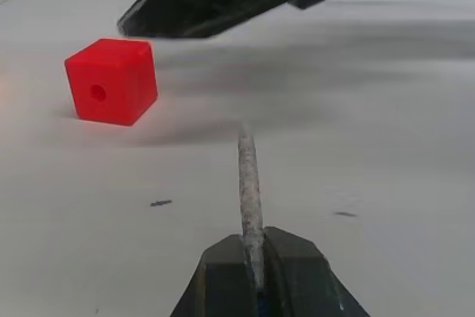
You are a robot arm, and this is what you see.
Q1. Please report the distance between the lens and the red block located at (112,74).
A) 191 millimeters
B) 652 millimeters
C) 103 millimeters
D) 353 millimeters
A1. A)

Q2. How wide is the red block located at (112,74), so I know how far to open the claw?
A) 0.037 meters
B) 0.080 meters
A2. A)

